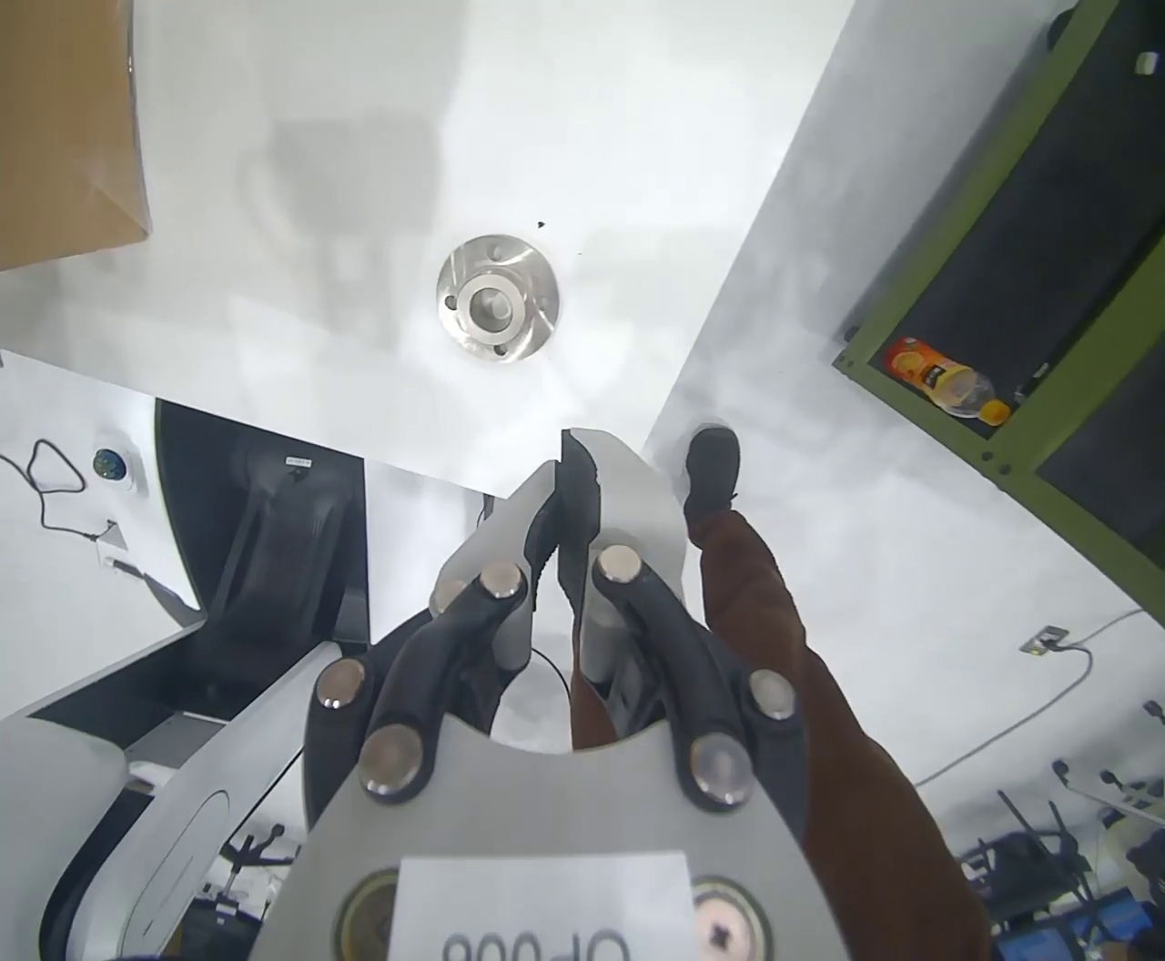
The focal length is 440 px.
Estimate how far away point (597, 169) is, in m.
0.173
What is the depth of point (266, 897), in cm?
259.3
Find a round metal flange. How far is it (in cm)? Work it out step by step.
Pixel: (495, 285)
Edges: (498, 235), (498, 361)
Span in pixels = 361 - 235 = 126 px
True span ≈ 5.6 cm
Distance from the camera = focal length × true span / span in pixels = 440 × 5.6 / 126 = 19.6 cm
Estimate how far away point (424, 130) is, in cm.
17.0
